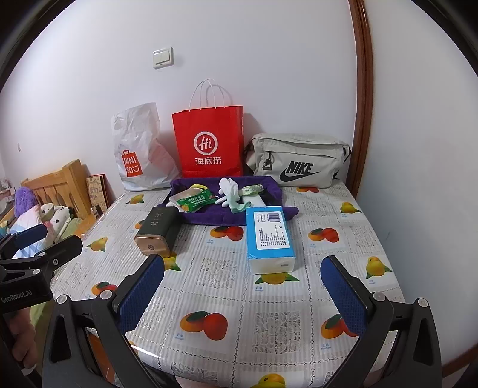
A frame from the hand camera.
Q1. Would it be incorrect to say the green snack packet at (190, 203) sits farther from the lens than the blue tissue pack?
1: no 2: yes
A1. 1

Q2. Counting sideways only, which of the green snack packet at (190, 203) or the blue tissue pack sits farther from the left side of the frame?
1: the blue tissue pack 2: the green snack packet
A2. 1

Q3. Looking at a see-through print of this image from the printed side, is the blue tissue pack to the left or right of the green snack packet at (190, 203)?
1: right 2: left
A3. 1

